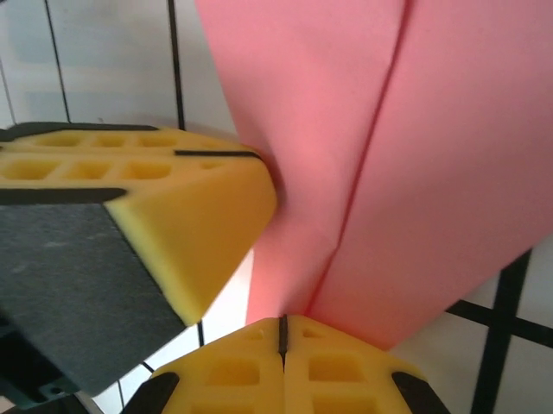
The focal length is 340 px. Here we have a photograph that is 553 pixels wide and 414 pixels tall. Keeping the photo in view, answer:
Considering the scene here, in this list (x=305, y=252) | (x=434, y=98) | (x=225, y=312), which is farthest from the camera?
(x=225, y=312)

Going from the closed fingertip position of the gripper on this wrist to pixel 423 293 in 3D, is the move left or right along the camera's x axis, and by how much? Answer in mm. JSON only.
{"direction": "right", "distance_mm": 30}

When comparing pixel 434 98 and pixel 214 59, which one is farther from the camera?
pixel 214 59

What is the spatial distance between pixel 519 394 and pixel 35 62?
249 millimetres

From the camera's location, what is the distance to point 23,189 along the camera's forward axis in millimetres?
62

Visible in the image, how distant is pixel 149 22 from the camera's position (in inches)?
4.51

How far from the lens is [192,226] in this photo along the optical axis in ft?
0.23

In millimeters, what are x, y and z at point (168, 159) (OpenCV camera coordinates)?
(-25, -12, 80)

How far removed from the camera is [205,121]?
0.11 m

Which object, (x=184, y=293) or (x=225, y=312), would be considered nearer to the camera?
(x=184, y=293)

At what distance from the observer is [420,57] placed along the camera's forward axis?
62 millimetres

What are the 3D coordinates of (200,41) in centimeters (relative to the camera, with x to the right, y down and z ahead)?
(-2.3, -5.1, 10.2)

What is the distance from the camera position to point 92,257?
64 millimetres

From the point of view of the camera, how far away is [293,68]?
8.0cm

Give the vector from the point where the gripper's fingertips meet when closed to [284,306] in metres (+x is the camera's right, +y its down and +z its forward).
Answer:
(0.000, -0.006, 0.007)

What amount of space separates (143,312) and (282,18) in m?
0.07

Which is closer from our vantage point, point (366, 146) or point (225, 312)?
point (366, 146)

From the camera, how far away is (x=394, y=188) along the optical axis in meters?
0.07

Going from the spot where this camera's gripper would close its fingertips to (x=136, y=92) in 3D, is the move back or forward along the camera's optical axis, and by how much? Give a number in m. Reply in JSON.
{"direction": "forward", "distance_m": 0.038}

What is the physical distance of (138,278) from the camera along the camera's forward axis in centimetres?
6.8

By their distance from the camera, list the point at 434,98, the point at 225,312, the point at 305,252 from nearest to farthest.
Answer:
the point at 434,98 → the point at 305,252 → the point at 225,312

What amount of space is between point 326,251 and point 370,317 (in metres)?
0.02

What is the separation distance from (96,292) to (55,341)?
16 millimetres

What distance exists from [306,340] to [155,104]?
9.8cm

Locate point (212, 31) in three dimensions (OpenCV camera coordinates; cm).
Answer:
(-1.8, -5.0, 9.4)

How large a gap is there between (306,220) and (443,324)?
0.129 feet

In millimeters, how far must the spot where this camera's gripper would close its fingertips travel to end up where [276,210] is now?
34
